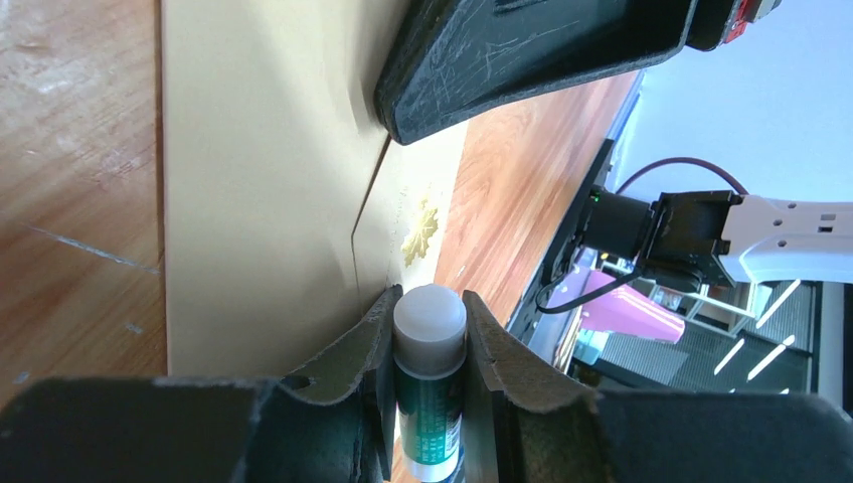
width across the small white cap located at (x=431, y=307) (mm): 16
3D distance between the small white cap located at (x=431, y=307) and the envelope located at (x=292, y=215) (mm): 39
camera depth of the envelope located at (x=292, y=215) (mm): 98
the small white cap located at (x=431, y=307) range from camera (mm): 106
